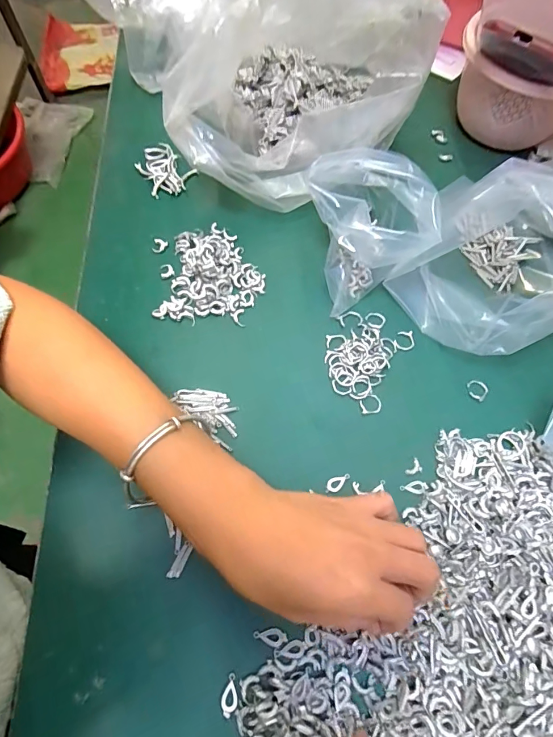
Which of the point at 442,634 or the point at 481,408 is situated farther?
the point at 481,408

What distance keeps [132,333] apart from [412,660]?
30.9 cm

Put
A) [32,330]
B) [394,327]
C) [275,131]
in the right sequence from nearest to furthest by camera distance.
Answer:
[32,330] < [394,327] < [275,131]

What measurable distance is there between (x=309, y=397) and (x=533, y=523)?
179 millimetres

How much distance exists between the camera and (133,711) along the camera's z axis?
25.5 centimetres

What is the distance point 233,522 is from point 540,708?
211mm

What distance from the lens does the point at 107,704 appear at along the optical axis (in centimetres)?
25.5

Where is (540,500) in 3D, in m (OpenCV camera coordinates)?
(0.189, 0.095, 0.308)

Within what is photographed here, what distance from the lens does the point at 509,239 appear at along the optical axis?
1.360 feet

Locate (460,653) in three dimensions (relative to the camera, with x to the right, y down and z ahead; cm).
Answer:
(11.4, 17.6, 26.5)

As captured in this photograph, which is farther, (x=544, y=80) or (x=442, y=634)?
(x=544, y=80)

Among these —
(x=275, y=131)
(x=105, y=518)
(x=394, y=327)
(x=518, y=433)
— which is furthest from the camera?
(x=275, y=131)

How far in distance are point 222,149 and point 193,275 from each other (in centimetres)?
11.5

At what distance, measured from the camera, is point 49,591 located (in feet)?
0.927

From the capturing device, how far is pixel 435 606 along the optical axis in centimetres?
27.8

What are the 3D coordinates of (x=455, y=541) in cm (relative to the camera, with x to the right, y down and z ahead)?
(12.1, 11.7, 28.9)

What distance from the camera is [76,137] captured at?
4.602 ft

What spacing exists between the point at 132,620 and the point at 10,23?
1698mm

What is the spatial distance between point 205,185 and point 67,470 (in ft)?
0.979

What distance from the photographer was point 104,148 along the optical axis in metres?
0.444

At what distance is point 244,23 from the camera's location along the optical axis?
0.292 m

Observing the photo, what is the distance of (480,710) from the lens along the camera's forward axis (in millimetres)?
252

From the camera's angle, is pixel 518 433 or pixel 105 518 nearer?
pixel 105 518
